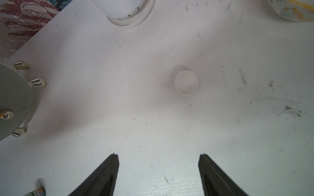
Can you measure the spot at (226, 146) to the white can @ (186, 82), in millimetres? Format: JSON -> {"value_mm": 105}
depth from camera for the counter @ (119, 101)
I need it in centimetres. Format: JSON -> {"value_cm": 23.1}
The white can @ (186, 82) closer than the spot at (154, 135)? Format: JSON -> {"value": true}
